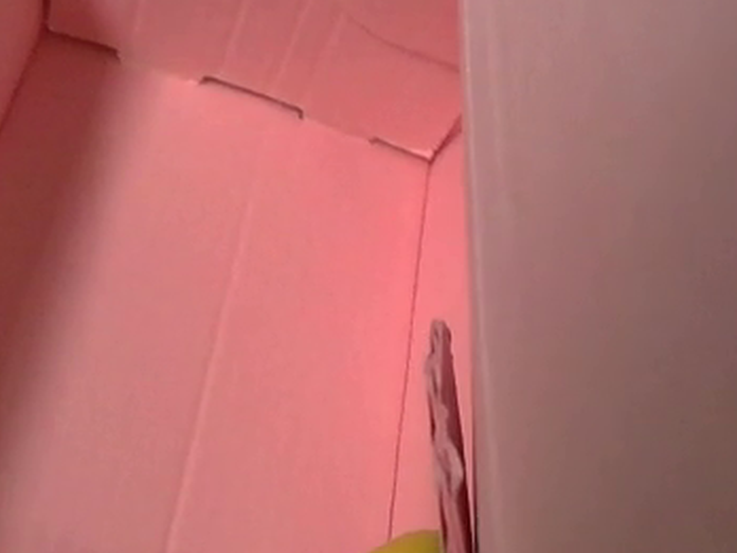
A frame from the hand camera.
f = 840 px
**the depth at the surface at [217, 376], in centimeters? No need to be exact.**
19

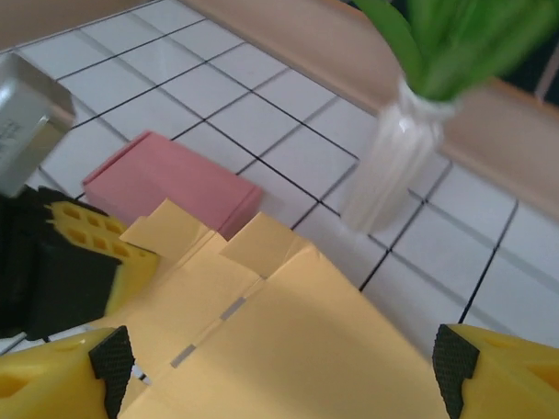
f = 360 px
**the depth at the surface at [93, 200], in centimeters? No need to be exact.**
36

